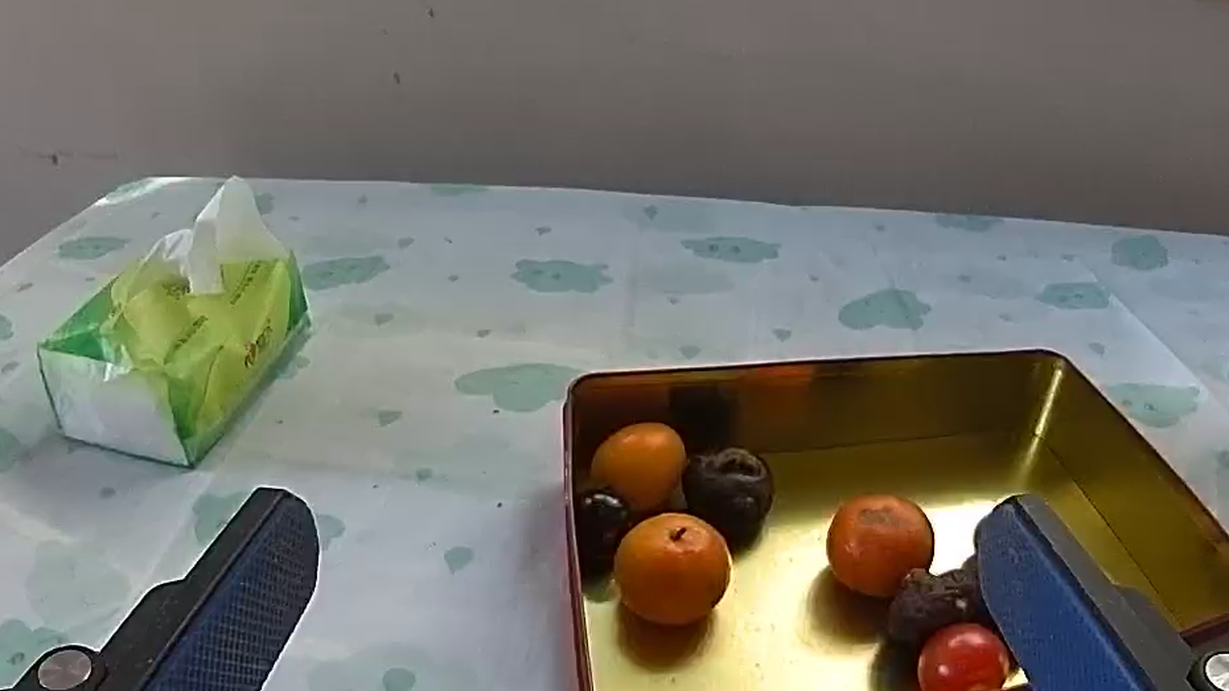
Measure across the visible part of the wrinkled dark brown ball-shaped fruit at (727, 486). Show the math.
Actual size ≈ 3.7 cm
Opposite edges: (694, 459), (764, 517)
Size in the image = √((764 − 694)² + (517 − 459)²) = 91 px
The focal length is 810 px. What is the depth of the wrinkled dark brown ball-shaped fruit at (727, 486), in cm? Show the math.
Distance from the camera = focal length × actual size ÷ size in the image = 810 × 3.7 ÷ 91 = 32.9 cm
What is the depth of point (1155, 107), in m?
0.686
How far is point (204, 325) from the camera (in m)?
0.348
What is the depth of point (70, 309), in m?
0.448
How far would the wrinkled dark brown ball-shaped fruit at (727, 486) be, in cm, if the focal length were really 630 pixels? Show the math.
Distance from the camera = focal length × actual size ÷ size in the image = 630 × 3.7 ÷ 91 = 25.6 cm
